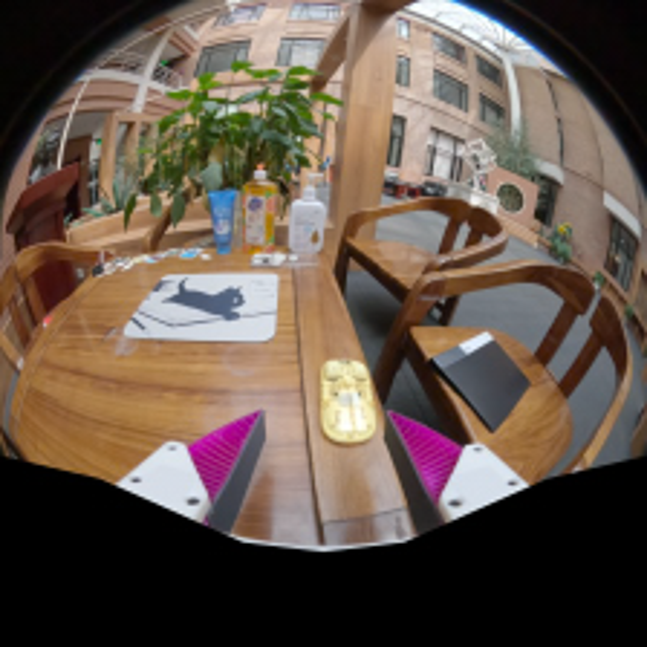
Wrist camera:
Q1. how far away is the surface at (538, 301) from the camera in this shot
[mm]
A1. Maybe 2140 mm.

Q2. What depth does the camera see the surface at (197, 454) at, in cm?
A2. It's about 9.4 cm away.

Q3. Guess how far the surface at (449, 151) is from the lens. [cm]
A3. It's 567.6 cm away.

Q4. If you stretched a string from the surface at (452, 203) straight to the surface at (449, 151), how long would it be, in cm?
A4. Just about 716.3 cm.

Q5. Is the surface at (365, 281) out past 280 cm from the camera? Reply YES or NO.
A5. NO.

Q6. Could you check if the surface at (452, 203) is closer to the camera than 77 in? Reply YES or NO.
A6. YES.

